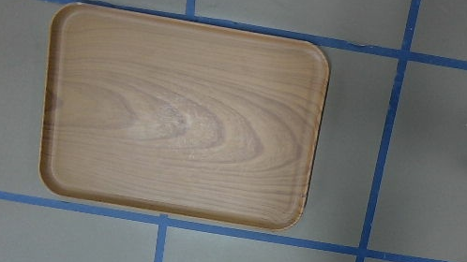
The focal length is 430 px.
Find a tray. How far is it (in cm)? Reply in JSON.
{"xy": [177, 116], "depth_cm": 49.9}
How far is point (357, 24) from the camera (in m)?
0.482
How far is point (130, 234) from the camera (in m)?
0.526
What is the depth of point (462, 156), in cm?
51.0
